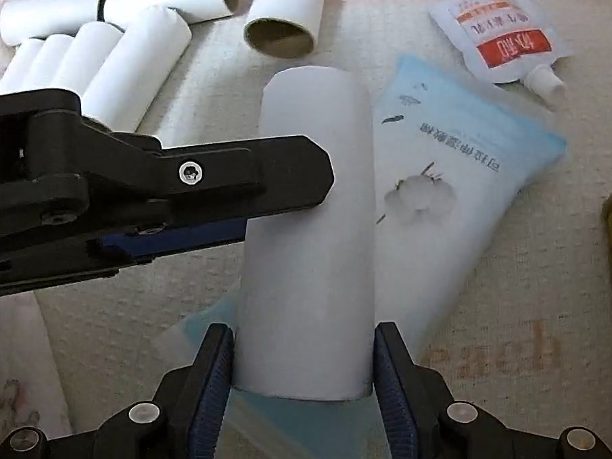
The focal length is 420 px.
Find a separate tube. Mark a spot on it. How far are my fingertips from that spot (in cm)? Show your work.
Where the fingertips would meet: at (300, 338), depth ≈ 12.9 cm
Separate tube: at (306, 275), depth ≈ 10.4 cm
Ahead = object depth - fingertip depth = 10.4 - 12.9 = -2.5 cm
Right of the fingertips ≈ 0.1 cm
Down from the fingertips ≈ -2.4 cm
Total distance = sqrt(ahead^2 + right^2 + down^2) = sqrt((-2.5)^2 + 0.1^2 + (-2.4)^2) = 3.5 cm
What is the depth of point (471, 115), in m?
0.163
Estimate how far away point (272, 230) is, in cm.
10.9
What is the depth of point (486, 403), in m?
0.145
